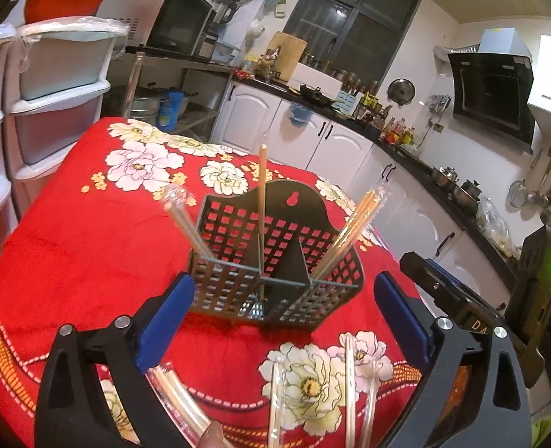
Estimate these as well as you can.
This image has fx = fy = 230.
[request] Is pixel <328, 80> further away from the camera than pixel <139, 305>? (yes/no)
[reply] Yes
[request] Is pixel <200, 396> further away from the camera than pixel <472, 180>? (yes/no)
[reply] No
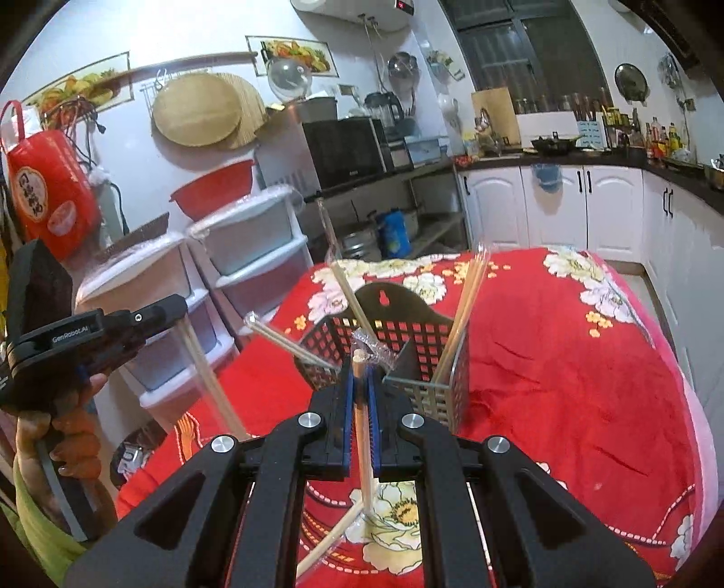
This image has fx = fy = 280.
[request] Is pixel <323, 141> further away from the camera than pixel <481, 134>? (yes/no)
[reply] No
[request] Is pixel <268, 407> further away from the camera than pixel <370, 251>? (yes/no)
[reply] No
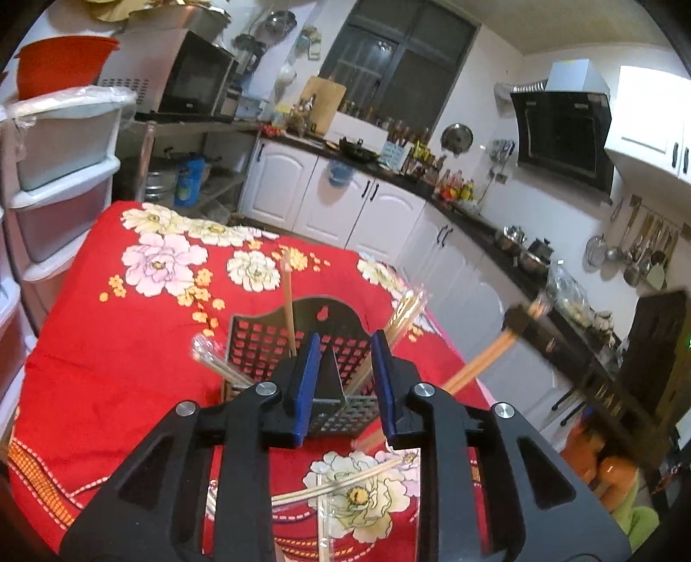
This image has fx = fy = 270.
[request] Is pixel <243, 304> further away from the camera than pixel <378, 161>? (yes/no)
[reply] No
[request] Is pixel <359, 75> further away from the camera than pixel <541, 424>? (yes/no)
[reply] Yes
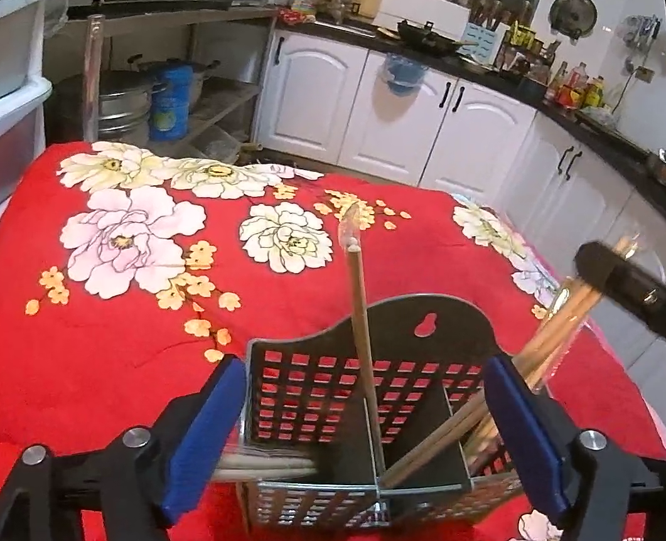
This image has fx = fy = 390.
[request] Is pixel <113, 40> further away from the camera than pixel <440, 339>? (yes/no)
[reply] Yes
[request] Is pixel <444, 276> further away from the camera than pixel <520, 60>? (yes/no)
[reply] No
